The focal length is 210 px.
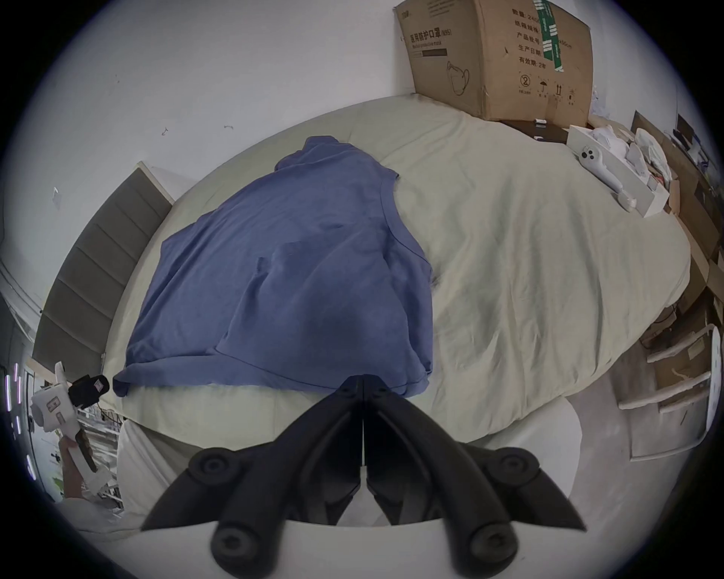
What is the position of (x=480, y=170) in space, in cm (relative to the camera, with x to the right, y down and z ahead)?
(19.3, -19.4, 27.8)

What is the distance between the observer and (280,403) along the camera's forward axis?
0.584ft

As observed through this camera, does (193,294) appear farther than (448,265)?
Yes

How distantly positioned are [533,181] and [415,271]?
0.273 metres

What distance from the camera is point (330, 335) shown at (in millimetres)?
196

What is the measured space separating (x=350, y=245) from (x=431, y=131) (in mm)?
387

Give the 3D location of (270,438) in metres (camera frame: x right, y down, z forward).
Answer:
(-0.087, 0.141, 0.160)

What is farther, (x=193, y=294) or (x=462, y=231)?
(x=193, y=294)

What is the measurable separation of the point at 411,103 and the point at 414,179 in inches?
24.11

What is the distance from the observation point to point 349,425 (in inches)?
2.95

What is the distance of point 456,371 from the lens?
0.512 ft

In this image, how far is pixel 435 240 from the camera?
9.01 inches

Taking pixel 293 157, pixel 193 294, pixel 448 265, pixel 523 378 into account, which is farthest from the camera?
pixel 293 157

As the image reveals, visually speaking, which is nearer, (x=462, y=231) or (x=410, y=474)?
(x=410, y=474)

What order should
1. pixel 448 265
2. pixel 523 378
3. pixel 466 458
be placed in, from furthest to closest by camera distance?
1. pixel 448 265
2. pixel 523 378
3. pixel 466 458

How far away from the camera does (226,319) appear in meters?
0.253

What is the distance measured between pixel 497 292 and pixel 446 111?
0.629 meters

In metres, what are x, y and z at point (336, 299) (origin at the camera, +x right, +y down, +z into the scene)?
(-0.026, 0.010, 0.216)

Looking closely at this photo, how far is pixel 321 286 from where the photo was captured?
0.745 feet

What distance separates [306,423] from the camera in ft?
0.215

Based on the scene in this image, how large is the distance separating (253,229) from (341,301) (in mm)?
244

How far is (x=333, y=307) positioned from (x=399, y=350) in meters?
0.080

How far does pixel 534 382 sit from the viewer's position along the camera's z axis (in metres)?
0.129
